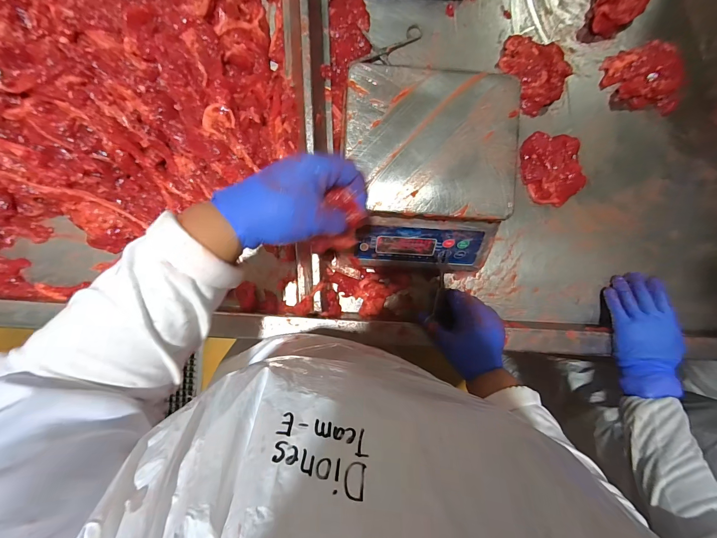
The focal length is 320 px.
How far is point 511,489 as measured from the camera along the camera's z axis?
0.185 metres

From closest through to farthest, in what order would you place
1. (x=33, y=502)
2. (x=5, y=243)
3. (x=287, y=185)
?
(x=33, y=502) → (x=287, y=185) → (x=5, y=243)

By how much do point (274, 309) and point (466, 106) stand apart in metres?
0.398

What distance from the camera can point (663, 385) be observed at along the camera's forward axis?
1.459 feet

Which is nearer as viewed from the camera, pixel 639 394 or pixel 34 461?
pixel 34 461

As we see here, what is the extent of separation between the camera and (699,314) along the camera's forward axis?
547 mm

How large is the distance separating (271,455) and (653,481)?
0.503 m

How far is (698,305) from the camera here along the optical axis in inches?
21.72

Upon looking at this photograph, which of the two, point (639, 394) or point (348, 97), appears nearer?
point (348, 97)

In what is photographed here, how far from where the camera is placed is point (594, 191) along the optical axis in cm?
54.1

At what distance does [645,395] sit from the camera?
0.454 meters

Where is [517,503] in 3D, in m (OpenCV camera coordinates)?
(0.088, 0.130, 0.177)

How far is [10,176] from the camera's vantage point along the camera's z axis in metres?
0.464

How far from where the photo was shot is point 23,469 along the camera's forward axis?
0.171 meters

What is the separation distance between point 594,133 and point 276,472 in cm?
69.0

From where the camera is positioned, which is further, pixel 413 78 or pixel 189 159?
pixel 189 159

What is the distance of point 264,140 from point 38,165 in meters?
0.318

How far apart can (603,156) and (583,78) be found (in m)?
0.142

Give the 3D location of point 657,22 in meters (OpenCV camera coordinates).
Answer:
(0.531, -0.436, 0.567)

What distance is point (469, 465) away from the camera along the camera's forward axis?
0.194 meters

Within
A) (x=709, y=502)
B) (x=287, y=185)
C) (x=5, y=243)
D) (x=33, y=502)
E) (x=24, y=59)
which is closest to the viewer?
(x=33, y=502)

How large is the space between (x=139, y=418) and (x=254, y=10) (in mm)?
586

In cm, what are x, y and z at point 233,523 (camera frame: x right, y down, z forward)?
(-5.3, 10.9, 13.7)
